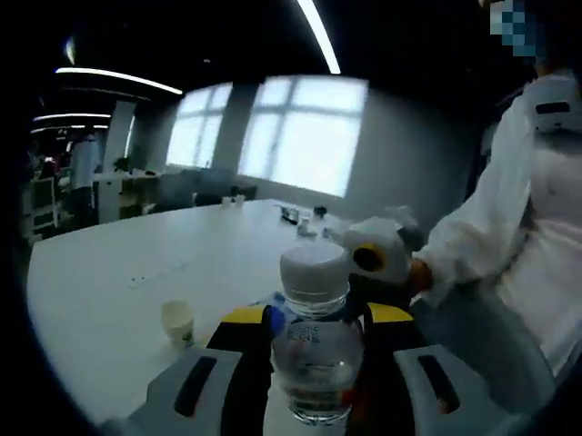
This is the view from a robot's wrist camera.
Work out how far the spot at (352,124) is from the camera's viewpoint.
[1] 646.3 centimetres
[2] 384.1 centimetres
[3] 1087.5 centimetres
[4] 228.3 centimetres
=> 4
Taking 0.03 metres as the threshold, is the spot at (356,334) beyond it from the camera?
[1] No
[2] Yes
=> 2
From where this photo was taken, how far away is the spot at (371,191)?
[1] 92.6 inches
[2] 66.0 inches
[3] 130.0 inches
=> 1
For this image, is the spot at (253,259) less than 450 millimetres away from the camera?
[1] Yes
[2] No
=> 2
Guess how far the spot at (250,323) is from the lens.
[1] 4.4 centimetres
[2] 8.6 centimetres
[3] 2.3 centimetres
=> 2
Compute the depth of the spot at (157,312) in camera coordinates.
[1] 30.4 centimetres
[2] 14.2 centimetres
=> 1
